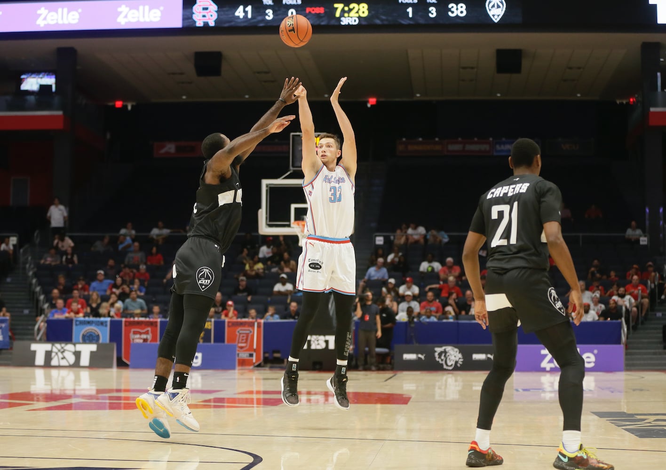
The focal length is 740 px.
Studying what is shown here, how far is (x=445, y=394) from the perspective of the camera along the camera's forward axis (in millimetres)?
9219

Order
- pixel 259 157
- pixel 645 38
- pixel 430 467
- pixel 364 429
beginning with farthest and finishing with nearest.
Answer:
pixel 259 157, pixel 645 38, pixel 364 429, pixel 430 467

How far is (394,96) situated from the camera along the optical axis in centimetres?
3052

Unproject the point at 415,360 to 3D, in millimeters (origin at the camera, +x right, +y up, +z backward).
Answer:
(1740, -2653, -15695)

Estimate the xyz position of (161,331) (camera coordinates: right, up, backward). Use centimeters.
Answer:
(-397, -222, -1717)

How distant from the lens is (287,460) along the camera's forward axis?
448 centimetres

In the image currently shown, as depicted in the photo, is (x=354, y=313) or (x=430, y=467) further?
(x=354, y=313)

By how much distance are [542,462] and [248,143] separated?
3.06 m

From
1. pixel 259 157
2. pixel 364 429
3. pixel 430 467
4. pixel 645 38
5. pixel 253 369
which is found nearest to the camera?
pixel 430 467

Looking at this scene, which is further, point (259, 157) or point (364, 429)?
point (259, 157)

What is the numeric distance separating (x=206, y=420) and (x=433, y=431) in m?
1.93

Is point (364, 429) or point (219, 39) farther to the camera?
point (219, 39)

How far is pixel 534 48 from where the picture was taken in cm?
2245

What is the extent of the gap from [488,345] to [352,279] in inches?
394

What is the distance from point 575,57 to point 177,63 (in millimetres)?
13177

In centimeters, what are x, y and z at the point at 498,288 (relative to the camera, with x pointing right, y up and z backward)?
(102, -33, -461)

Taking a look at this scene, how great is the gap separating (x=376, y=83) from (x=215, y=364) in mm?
15763

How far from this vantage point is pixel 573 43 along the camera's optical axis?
864 inches

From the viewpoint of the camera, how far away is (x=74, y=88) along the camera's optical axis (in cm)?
2422

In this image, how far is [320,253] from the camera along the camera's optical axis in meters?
6.49

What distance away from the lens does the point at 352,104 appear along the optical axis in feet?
108

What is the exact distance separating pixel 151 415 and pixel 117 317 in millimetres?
13160

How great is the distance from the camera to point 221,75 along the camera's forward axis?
26.9 meters
